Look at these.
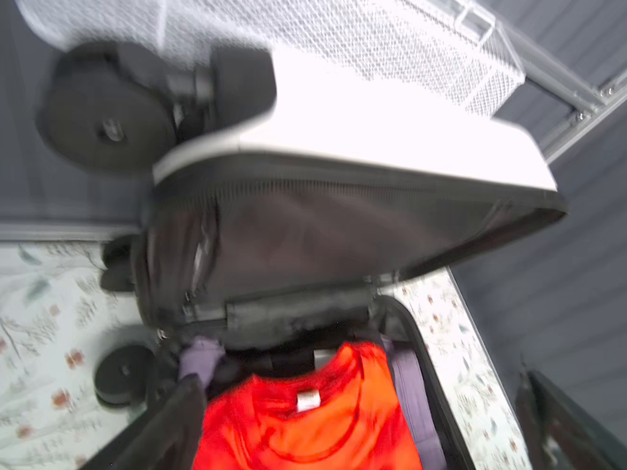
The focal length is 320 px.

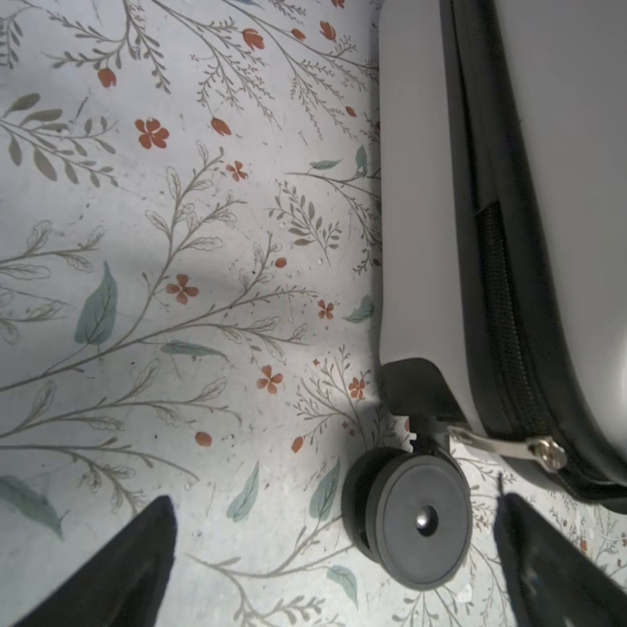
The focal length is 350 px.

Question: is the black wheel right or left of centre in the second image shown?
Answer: right

